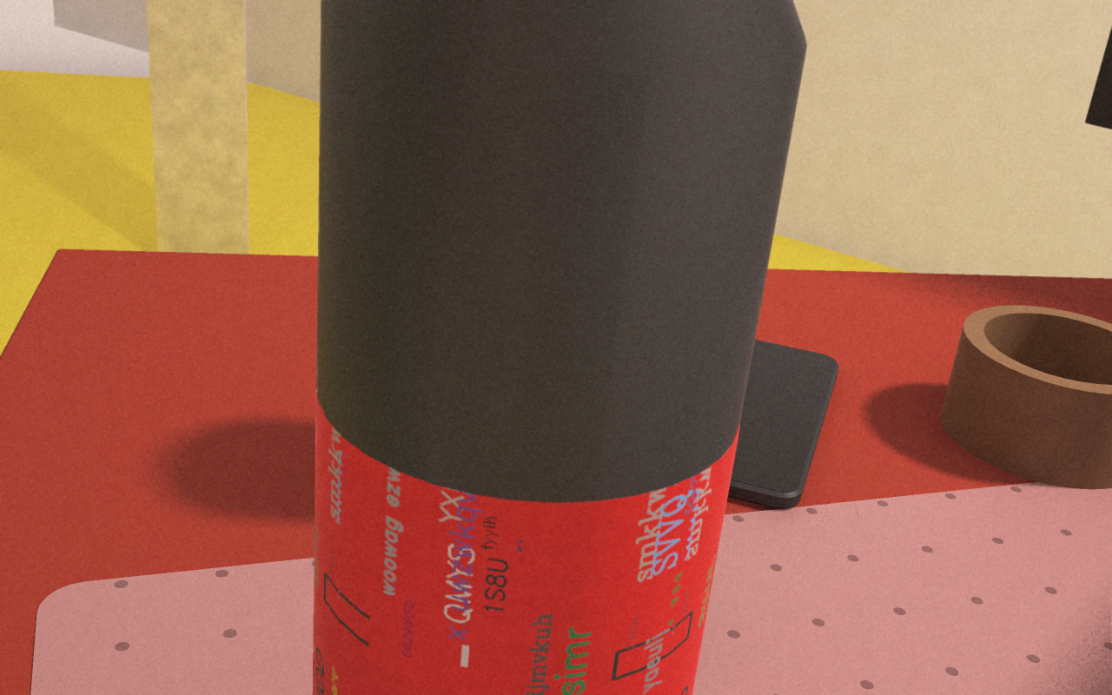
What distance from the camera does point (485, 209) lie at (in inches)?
7.89

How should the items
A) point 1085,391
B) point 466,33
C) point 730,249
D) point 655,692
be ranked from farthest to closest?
point 1085,391 → point 655,692 → point 730,249 → point 466,33

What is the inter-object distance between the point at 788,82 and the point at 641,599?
0.329 feet

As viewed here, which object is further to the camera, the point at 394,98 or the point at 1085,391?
the point at 1085,391

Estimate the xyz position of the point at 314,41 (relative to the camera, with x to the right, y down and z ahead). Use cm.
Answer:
(-84.4, -107.2, 438.6)

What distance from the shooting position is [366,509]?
0.776ft

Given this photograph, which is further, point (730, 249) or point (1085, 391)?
point (1085, 391)

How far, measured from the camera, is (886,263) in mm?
3486

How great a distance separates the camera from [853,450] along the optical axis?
1.883 ft

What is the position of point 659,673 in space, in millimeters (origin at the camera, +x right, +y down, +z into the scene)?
(21, 66, 255)

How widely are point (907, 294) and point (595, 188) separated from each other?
594mm

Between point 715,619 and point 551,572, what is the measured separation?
0.23 m

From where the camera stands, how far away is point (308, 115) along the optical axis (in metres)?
4.30

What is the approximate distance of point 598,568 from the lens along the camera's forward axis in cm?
23.2

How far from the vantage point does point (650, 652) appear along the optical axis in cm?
24.9

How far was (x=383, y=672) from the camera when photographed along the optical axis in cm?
24.8

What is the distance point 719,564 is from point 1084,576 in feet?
0.48

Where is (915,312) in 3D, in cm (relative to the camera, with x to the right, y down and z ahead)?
(21.0, -2.1, 73.2)

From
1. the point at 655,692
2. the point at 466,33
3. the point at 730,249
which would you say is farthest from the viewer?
the point at 655,692

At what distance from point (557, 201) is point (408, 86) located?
0.097 feet

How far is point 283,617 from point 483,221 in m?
0.27

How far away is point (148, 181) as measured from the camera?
11.669ft
